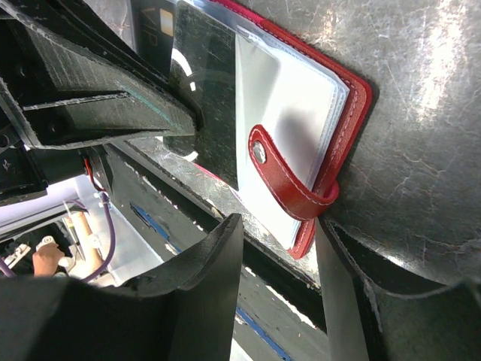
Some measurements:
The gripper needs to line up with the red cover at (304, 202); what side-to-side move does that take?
Right: 1.0 centimetres.
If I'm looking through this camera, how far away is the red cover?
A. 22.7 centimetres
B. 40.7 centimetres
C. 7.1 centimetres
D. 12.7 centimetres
D
